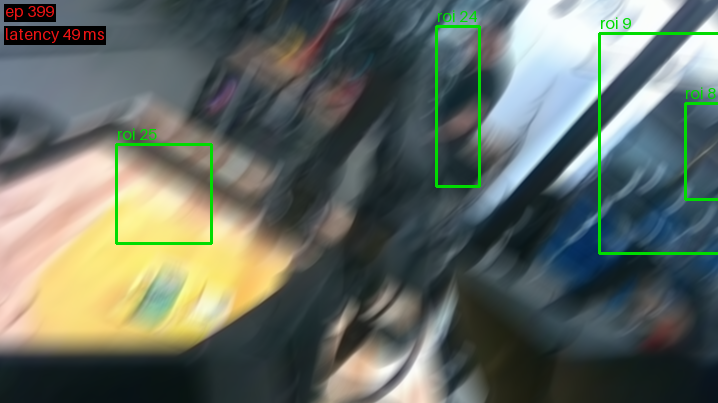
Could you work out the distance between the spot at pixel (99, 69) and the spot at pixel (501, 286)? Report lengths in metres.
~3.27 m
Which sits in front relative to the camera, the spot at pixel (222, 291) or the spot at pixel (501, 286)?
the spot at pixel (501, 286)
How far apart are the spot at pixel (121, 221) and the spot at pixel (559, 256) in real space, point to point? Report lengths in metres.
~5.01 m
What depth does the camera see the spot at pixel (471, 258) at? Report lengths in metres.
~0.75 m
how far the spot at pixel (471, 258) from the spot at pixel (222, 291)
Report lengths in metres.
~0.49 m
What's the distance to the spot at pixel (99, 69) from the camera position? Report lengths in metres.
~2.56 m
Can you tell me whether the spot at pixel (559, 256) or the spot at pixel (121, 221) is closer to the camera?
the spot at pixel (121, 221)
